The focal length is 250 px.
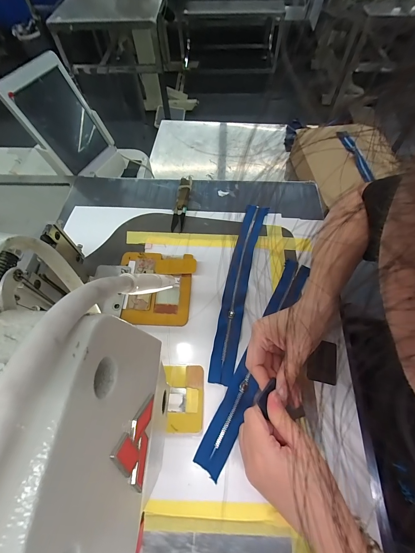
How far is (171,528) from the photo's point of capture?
0.246m

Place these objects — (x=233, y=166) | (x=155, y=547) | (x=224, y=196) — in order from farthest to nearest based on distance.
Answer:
(x=233, y=166)
(x=224, y=196)
(x=155, y=547)

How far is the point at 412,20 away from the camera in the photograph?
1.261 m

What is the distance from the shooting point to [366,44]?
4.302ft

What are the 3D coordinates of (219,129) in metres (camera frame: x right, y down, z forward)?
(0.047, -0.575, 0.972)

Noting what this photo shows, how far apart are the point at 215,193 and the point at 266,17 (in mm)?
2379

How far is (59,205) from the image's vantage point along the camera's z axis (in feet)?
1.514

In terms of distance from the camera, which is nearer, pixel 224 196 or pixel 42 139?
pixel 224 196

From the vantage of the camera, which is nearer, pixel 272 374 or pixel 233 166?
pixel 272 374

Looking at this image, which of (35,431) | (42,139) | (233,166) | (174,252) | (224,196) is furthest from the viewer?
(233,166)

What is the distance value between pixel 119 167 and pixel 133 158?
0.055 metres

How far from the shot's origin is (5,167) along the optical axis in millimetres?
685

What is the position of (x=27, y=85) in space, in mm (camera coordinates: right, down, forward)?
(-334, -355, 462)

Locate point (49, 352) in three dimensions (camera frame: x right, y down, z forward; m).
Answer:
(-0.043, 0.020, 0.067)

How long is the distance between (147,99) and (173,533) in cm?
249.3

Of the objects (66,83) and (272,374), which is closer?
(272,374)

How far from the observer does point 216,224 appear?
420 mm

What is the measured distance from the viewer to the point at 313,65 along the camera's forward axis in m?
1.995

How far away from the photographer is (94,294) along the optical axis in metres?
0.089

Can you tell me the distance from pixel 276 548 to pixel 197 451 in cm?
11.0

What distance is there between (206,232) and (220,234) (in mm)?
22

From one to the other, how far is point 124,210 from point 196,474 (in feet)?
1.300

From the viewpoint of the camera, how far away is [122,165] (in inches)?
25.99
